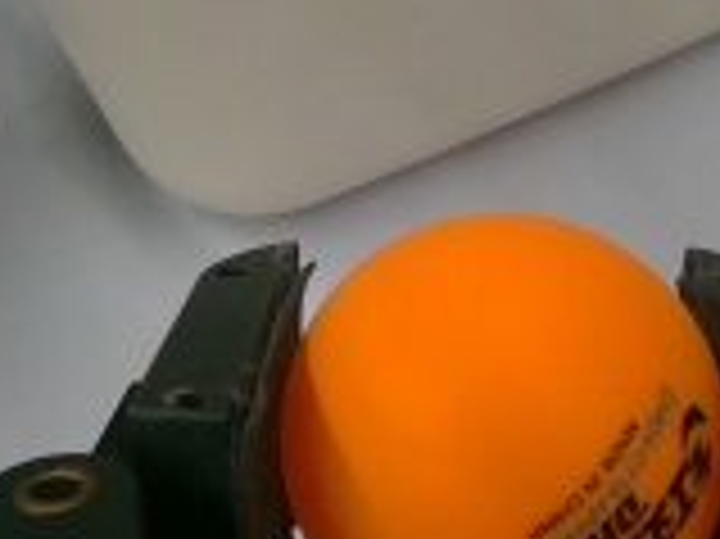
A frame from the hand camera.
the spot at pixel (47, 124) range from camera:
24.6 cm
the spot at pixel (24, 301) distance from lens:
22.1 cm
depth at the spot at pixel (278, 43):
17.1 cm
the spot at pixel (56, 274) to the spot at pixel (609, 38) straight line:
13.2 cm
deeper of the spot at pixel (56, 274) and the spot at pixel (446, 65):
the spot at pixel (56, 274)
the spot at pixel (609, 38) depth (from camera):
20.5 cm
